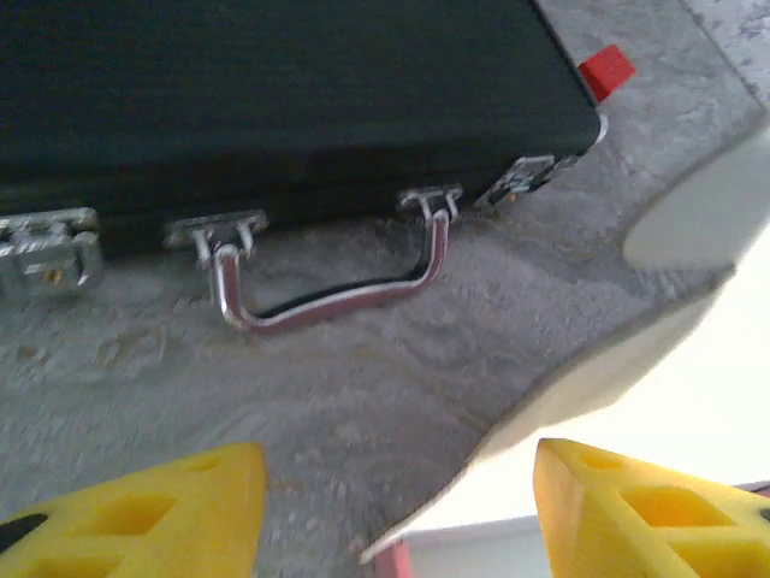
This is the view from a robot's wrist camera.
How much left-right adjustment before the fingers are lined up with the metal handle located at (345,298)? Answer in a sentence. -> The arm's lateral step to align the jaws with the metal handle located at (345,298) is 0.021m left.
what's the forward distance to the metal handle located at (345,298) from the fingertips along the gripper's axis
Answer in a sentence. -> Depth-wise, along the approach, the metal handle located at (345,298) lies in front of the fingers by 0.107m.
